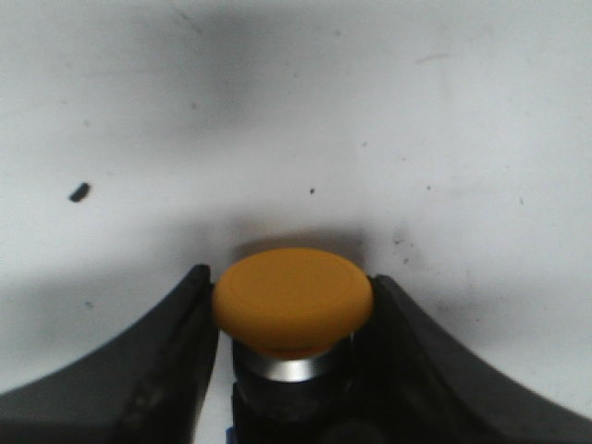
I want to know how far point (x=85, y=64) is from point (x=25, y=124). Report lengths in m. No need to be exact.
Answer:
About 0.02 m.
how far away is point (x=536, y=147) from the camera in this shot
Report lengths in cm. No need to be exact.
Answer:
About 13 cm.
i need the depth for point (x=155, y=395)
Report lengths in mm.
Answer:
About 73 mm.
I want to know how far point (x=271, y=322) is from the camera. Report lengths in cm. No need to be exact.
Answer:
About 10 cm.
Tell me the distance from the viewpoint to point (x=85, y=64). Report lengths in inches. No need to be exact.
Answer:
About 4 in.
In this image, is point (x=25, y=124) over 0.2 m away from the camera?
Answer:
No.
